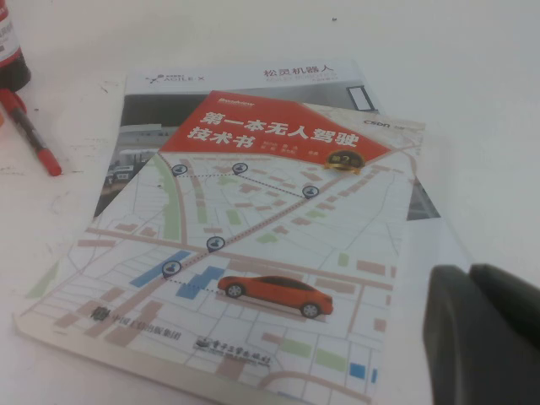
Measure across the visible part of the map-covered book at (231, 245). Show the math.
True size ~ 18.6 cm
Edges: (93, 221), (395, 275)
Apparent size = sqrt((395 - 93)**2 + (275 - 221)**2) = 307 px
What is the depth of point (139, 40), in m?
0.546
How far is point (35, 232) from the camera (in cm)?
32.3
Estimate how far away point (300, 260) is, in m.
0.291
